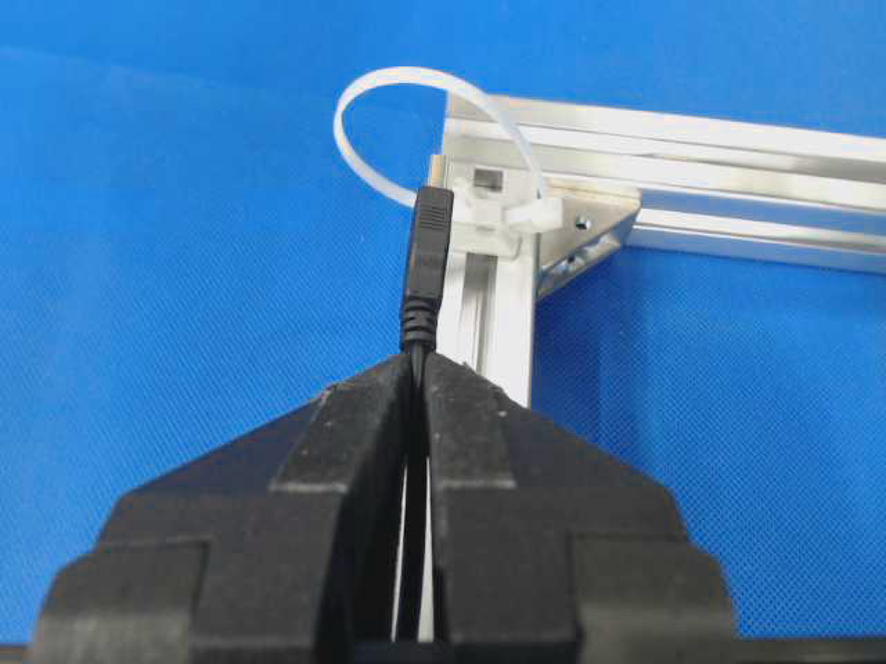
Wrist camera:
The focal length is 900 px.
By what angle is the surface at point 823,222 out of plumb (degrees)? 10
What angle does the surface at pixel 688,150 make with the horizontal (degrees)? 8
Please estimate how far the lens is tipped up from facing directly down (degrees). 32
